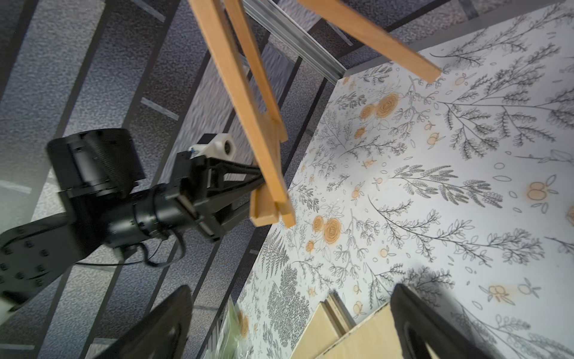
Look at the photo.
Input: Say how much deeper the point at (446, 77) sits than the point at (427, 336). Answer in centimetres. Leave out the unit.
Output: 17.4
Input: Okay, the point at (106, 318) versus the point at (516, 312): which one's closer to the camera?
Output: point at (516, 312)
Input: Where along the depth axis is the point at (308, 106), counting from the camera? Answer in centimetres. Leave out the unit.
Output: 54.6
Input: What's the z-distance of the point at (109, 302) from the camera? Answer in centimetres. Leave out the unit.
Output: 47.6
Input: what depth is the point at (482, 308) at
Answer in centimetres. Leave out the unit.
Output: 15.2
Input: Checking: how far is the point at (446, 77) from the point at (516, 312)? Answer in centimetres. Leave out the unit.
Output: 23.4
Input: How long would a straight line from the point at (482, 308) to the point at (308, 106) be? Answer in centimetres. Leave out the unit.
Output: 49.3
